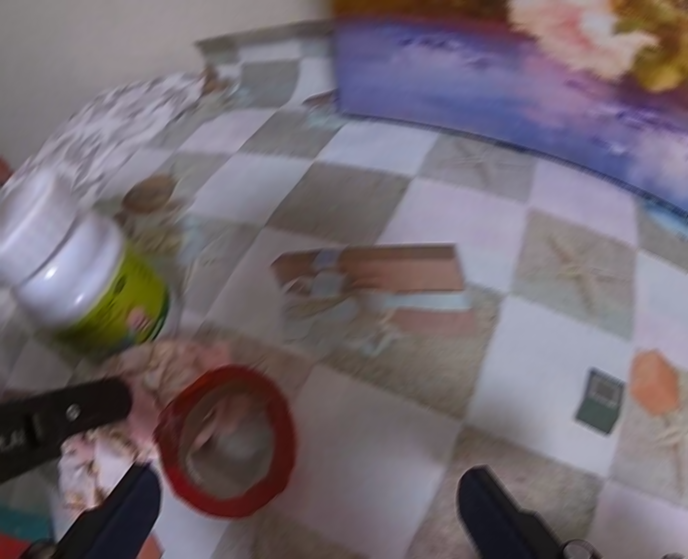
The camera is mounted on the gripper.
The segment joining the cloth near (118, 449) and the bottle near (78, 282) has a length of 7.2 cm.
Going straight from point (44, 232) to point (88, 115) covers 48.1 cm.
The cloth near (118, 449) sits 13.5 cm from the camera.
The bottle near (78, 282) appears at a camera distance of 13.1 cm.
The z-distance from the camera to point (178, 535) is 13.0 cm.
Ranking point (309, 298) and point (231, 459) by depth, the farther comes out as point (309, 298).
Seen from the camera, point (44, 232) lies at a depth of 11.1 cm.
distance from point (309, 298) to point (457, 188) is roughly 10.6 cm
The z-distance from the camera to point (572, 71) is 18.2 cm.
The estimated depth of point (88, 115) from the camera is 45.0 cm.
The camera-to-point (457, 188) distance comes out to 21.7 cm.
